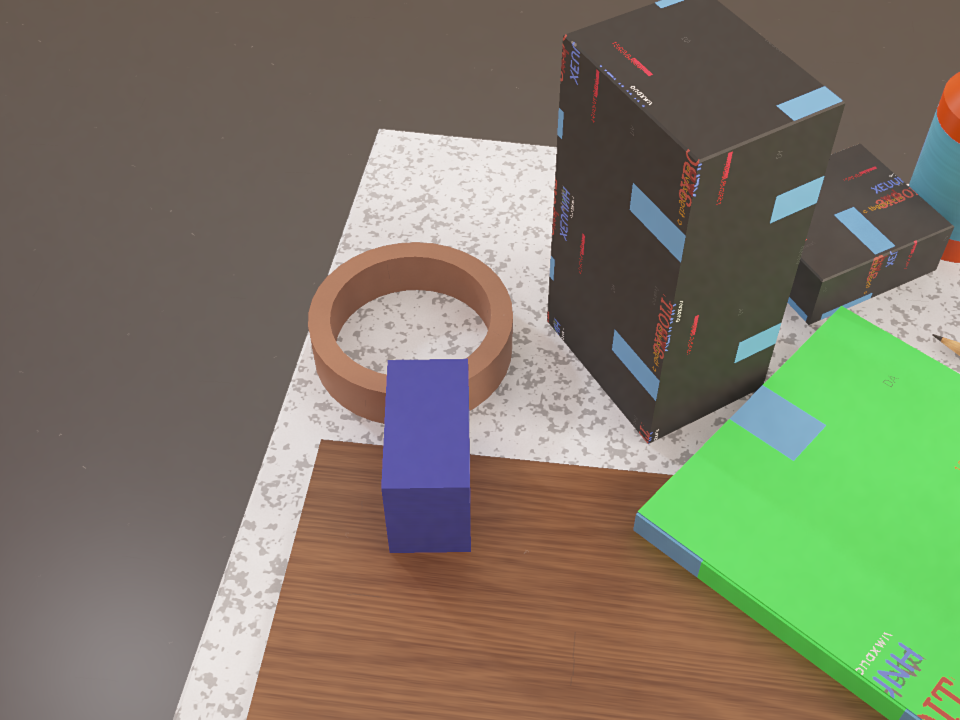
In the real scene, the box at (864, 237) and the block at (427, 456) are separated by 25 cm, point to point.
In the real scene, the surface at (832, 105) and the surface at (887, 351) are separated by 16 cm, point to point.
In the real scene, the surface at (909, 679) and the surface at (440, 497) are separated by 19 cm, point to point.
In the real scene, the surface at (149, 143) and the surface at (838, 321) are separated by 139 cm, point to point.
